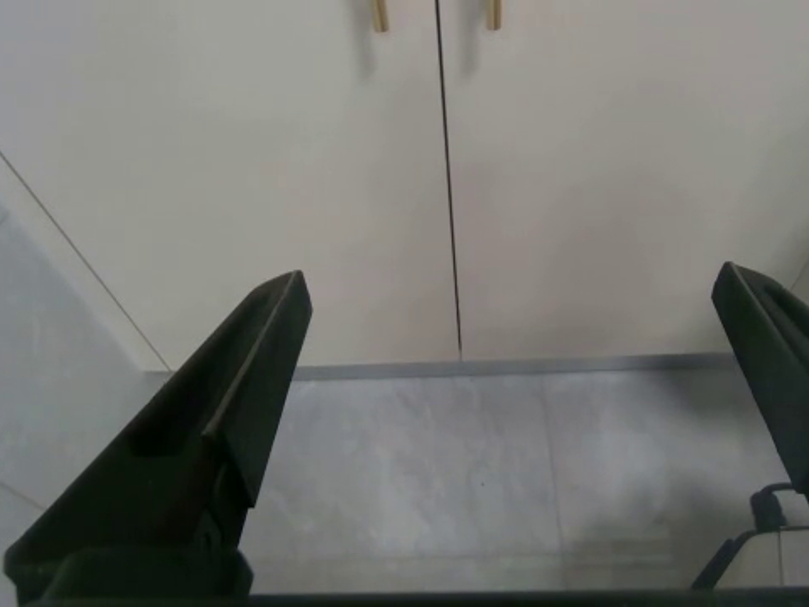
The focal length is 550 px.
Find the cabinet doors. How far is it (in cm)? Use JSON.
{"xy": [442, 171], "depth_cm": 49.9}
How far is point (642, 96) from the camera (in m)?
0.455
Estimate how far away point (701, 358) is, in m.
0.838
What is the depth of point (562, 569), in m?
0.660
